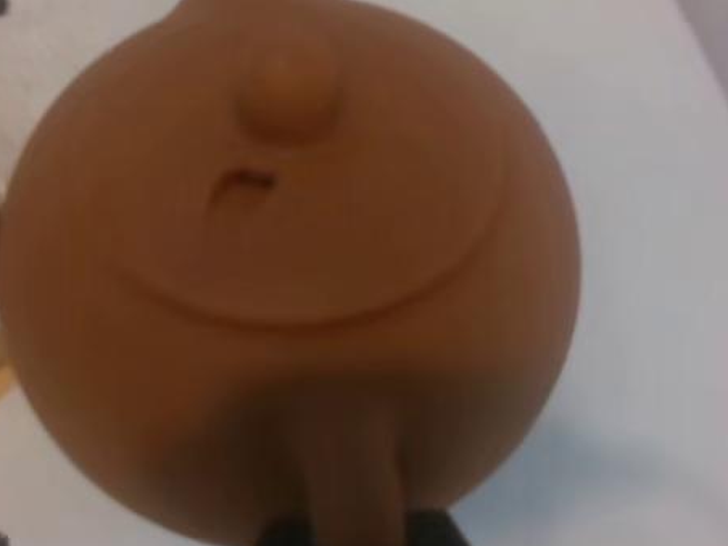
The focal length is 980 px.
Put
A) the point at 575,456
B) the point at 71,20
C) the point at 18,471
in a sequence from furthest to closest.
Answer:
the point at 575,456
the point at 71,20
the point at 18,471

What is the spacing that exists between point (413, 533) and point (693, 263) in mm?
299

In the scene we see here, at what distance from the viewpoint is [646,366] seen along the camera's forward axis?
35.3cm

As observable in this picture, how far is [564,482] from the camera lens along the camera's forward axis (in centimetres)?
32.0

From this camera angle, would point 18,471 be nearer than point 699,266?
Yes

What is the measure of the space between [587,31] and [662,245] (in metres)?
0.09

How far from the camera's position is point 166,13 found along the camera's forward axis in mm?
308

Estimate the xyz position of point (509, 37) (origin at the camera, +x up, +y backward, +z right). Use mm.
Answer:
(87, -373, 54)

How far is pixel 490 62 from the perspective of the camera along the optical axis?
0.36 meters

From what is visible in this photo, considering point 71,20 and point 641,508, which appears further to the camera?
point 641,508

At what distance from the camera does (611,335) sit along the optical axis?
1.148ft

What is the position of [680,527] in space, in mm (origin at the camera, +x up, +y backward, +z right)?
(-86, -336, 107)

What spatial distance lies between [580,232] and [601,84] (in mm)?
66

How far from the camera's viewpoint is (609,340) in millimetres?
349

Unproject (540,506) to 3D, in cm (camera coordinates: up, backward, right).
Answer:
(-7.4, -31.3, 5.6)

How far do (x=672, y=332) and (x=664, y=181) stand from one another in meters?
0.06

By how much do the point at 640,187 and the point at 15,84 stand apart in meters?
0.23

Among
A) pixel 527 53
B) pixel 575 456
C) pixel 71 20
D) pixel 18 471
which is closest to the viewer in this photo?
pixel 18 471

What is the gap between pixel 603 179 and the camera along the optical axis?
37.2 cm

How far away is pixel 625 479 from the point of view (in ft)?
1.09

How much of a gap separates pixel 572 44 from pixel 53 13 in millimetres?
197

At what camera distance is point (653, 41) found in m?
0.41
